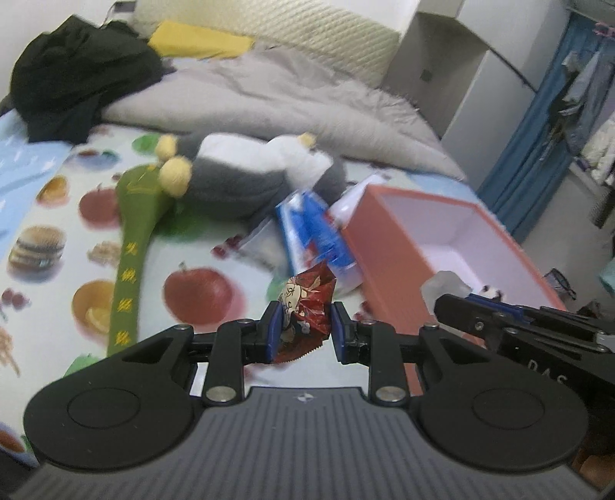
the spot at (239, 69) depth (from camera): 90 cm
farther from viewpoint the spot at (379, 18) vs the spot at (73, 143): the spot at (379, 18)
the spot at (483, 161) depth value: 207 cm
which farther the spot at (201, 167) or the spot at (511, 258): the spot at (511, 258)
